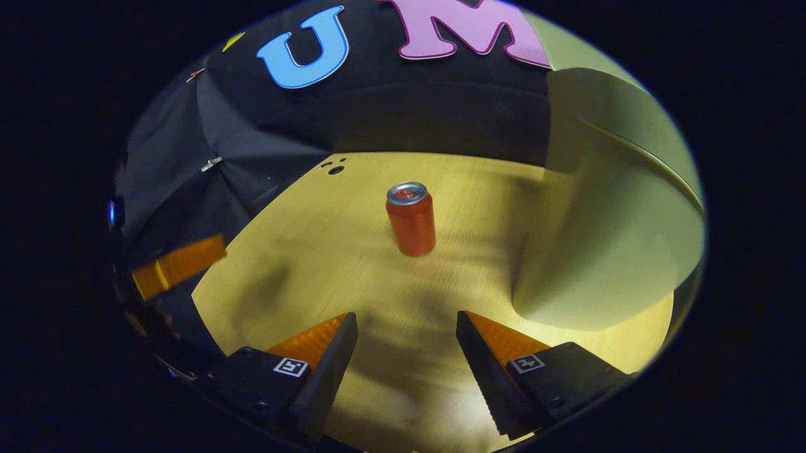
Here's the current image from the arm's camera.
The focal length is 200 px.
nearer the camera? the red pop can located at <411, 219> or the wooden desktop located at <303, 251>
The red pop can
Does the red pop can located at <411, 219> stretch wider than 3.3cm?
Yes
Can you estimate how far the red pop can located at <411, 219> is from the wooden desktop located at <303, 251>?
About 24.9cm
